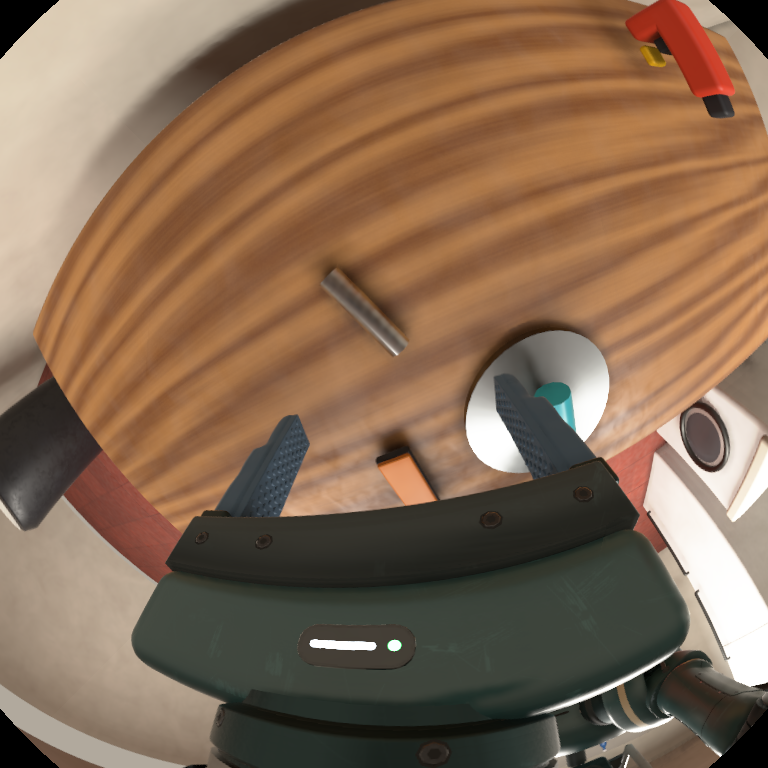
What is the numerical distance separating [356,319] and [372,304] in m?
0.018

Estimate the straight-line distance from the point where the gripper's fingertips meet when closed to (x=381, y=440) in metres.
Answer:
0.179

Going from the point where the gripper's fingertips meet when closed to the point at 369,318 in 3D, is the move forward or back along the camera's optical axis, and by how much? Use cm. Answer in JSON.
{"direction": "forward", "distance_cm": 9.1}

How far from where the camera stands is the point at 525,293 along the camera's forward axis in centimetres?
25.1

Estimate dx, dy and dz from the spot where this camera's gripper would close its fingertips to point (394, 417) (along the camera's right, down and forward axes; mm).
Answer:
(5, 20, 159)

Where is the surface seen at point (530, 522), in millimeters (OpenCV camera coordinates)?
(28, 27, 49)

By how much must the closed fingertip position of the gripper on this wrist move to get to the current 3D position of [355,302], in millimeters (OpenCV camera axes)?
(-29, -80, 85)

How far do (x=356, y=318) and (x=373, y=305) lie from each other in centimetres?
1.8

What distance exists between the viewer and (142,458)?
355mm

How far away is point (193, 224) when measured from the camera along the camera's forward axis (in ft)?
0.718

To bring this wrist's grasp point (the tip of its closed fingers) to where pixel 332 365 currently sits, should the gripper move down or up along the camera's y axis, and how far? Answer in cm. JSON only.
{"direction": "up", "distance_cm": 3.2}

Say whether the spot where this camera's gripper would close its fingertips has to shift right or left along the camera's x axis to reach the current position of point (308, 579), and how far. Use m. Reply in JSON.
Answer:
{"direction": "left", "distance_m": 0.021}

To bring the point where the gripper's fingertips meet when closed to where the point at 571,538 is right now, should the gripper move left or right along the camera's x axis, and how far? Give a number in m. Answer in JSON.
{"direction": "right", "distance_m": 0.028}

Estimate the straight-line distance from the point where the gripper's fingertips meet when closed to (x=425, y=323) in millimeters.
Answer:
137

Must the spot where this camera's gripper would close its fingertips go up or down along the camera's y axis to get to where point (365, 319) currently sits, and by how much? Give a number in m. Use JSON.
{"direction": "up", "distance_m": 0.067}

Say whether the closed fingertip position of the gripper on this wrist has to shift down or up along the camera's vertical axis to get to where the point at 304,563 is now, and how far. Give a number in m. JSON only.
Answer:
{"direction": "down", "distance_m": 0.022}

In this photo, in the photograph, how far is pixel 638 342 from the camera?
0.875ft

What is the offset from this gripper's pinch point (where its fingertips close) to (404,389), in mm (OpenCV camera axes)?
(14, -9, 144)

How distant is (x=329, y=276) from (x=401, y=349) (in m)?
0.085

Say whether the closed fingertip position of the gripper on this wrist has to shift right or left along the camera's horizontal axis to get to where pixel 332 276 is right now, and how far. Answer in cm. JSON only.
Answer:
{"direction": "left", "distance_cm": 4.7}
